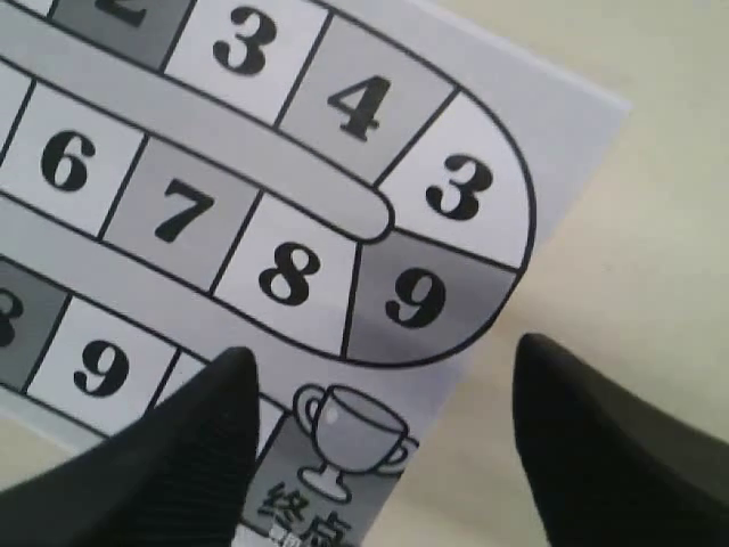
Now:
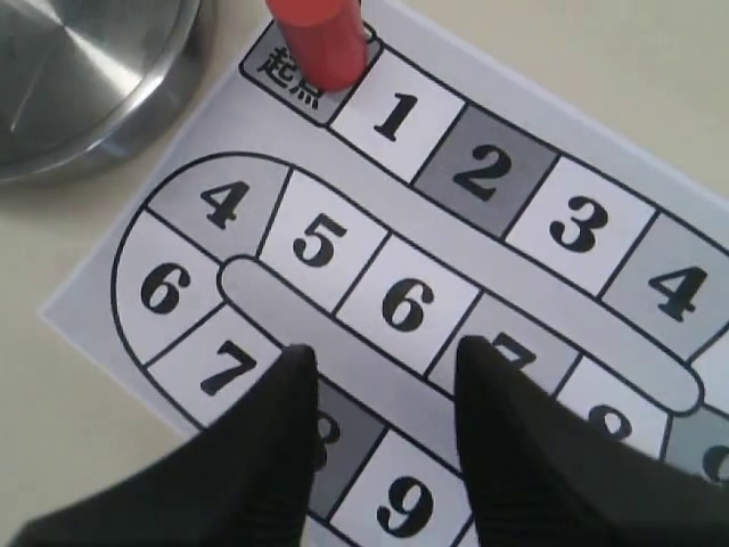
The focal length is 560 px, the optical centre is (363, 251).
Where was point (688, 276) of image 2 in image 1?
[369, 88]
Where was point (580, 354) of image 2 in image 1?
[260, 192]
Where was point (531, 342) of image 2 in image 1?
[207, 186]
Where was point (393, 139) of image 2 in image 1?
out of view
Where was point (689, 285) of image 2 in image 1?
[371, 98]
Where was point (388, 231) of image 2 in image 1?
[32, 79]
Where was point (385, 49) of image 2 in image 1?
out of view
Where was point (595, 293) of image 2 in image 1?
[271, 121]
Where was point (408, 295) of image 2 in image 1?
[67, 151]
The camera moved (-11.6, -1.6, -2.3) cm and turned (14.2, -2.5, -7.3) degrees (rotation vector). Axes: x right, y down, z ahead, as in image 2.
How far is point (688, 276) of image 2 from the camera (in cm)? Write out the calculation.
Match in image 1: (369, 88)
Lens distortion: small
Corrected for the turn = (369, 88) rotated by (-14.2, 2.5, 7.3) degrees = (404, 234)
Parallax in x = 404 - 688 = -284 px
Pixels from centre = 404 - 363 = 41 px
Depth = (focal length * move right - pixels from centre * move ahead) / parallax = (560 * (-11.6) - 41 * (-2.3)) / (-284) = (-6496 - (-94.3)) / (-284) = -6401.7 / (-284) = 22.5 cm
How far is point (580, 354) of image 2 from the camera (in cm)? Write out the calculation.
Match in image 1: (260, 192)
Lens distortion: small
Corrected for the turn = (260, 192) rotated by (-14.2, 2.5, 7.3) degrees = (284, 320)
Parallax in x = 284 - 580 = -296 px
Pixels from centre = 284 - 363 = -79 px
Depth = (focal length * move right - pixels from centre * move ahead) / parallax = (560 * (-11.6) - (-79) * (-2.3)) / (-296) = (-6496 - 181.7) / (-296) = -6677.7 / (-296) = 22.6 cm
